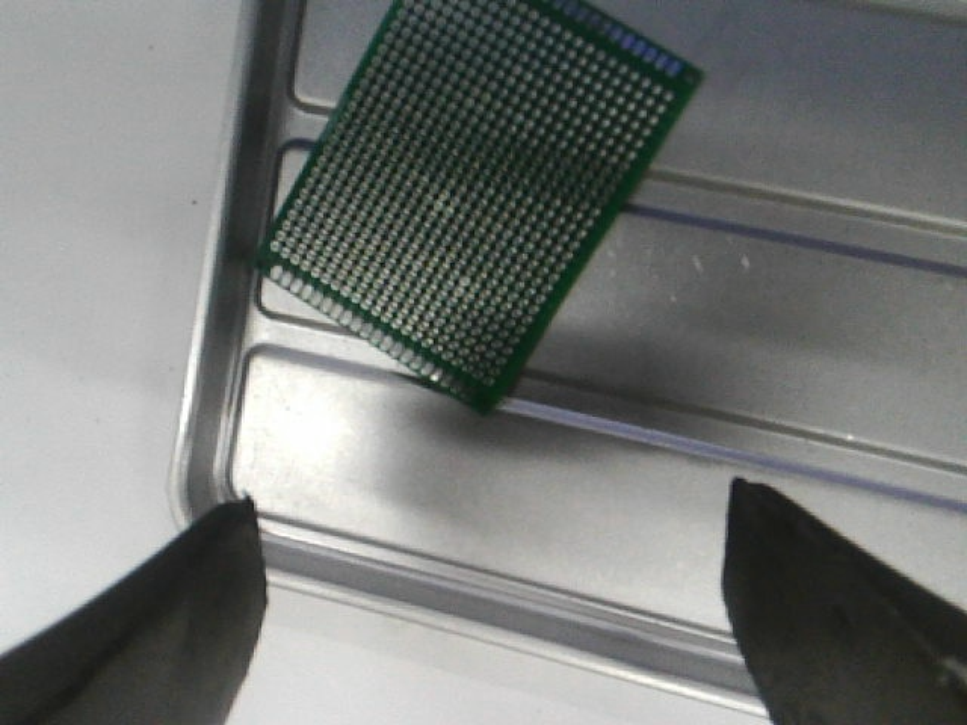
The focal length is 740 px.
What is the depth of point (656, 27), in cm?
14.7
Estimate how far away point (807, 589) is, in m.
0.090
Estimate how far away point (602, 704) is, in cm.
16.5
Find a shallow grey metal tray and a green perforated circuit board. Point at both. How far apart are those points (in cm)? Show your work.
Shallow grey metal tray: at (763, 325), depth ≈ 15.0 cm
Green perforated circuit board: at (494, 129), depth ≈ 15.1 cm
Offset in the image plane ≈ 6.7 cm
Depth offset = 15.1 - 15.0 = 0.1 cm
Straight-line distance = √(offset in the image plane² + depth offset²) = √(6.7² + 0.1²) = 6.7 cm
